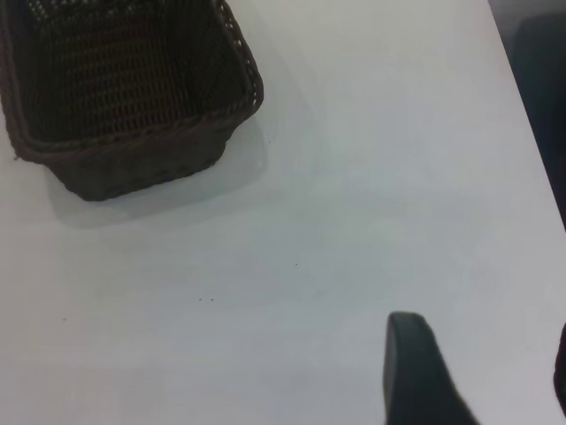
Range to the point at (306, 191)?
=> 0.501 m
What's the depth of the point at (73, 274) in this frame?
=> 0.445 m
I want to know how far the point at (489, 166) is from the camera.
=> 0.530 m
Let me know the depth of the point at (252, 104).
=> 0.422 m
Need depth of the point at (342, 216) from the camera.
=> 0.490 m
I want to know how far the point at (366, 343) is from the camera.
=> 0.431 m
